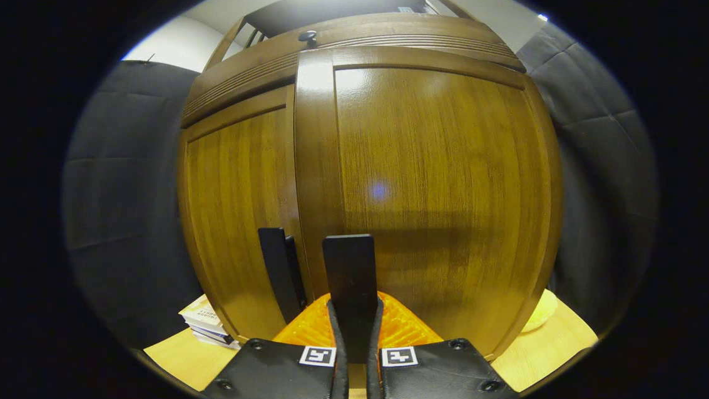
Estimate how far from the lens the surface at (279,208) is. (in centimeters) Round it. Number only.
21
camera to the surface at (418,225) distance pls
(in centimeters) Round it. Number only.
17
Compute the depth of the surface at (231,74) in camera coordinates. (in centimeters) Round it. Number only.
22
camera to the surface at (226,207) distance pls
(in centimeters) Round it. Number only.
23
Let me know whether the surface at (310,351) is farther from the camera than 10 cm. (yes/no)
No
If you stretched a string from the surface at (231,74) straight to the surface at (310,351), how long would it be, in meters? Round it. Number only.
0.38
